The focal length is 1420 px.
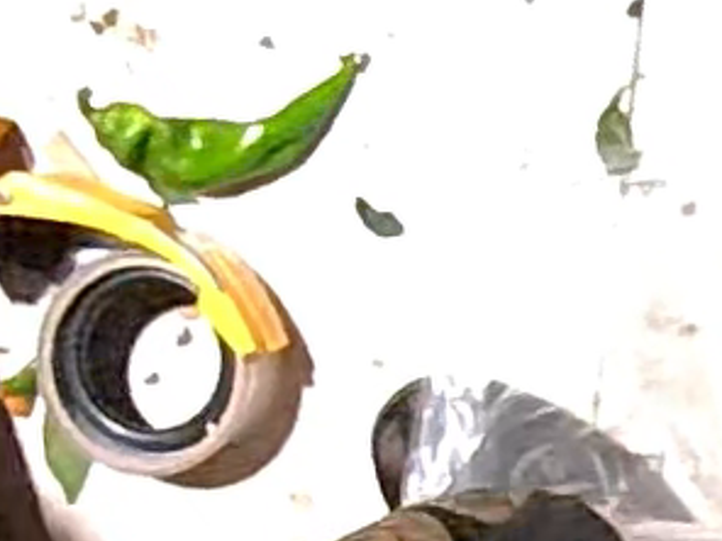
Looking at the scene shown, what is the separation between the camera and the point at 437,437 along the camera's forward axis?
534 mm

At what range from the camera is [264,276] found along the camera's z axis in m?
0.59

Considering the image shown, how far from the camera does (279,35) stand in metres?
0.59

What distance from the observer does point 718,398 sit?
548mm

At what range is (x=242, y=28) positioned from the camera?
596 millimetres

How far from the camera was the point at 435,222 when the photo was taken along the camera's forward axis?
0.58 m

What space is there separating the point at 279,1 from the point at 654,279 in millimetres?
193

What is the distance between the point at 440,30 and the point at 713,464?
202mm

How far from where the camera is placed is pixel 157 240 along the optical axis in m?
0.54

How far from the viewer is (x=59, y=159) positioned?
2.002ft

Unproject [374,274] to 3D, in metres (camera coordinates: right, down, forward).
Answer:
(0.006, 0.001, 0.584)

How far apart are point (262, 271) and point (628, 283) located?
14.9cm

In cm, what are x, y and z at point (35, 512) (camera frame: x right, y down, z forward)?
(-13.6, 10.1, 59.9)

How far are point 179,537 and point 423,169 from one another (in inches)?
7.24

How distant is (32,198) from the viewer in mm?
553

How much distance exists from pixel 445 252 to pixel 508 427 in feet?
0.31

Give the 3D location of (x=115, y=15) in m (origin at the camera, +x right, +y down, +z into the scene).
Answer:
(-0.104, -0.109, 0.604)

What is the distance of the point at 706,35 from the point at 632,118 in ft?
0.14
